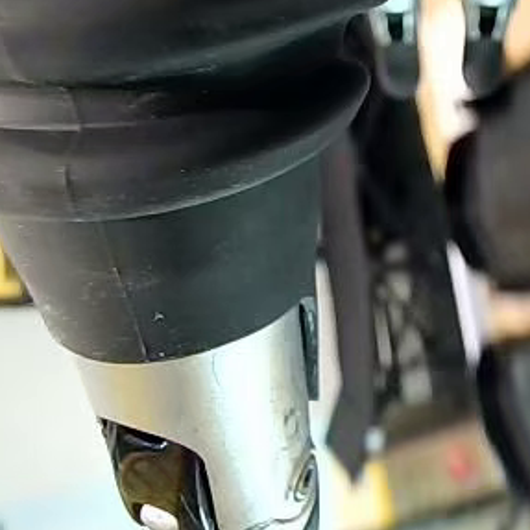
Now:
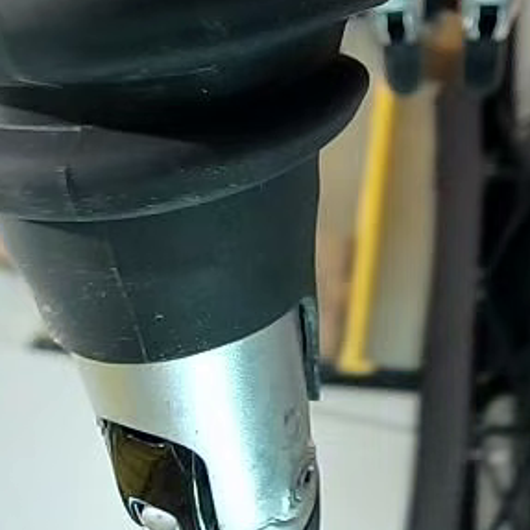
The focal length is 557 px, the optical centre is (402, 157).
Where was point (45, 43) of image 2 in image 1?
on the gripper
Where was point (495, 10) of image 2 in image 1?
on the gripper
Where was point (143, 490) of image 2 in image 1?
on the gripper
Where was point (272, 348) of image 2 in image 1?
on the gripper
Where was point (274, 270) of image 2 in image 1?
on the gripper
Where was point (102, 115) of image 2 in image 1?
on the gripper
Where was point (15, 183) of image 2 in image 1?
on the gripper
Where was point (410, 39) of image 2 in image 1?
on the gripper
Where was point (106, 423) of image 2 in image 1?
on the gripper
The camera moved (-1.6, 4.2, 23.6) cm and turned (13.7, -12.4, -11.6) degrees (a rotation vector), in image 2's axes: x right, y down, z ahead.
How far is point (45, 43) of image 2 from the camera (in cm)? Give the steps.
Same point in image 1: it moves with the camera, so can't triangulate
Depth ≈ 4.9 cm
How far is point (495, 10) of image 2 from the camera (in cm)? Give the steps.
Same point in image 1: it moves with the camera, so can't triangulate
Depth ≈ 16.6 cm
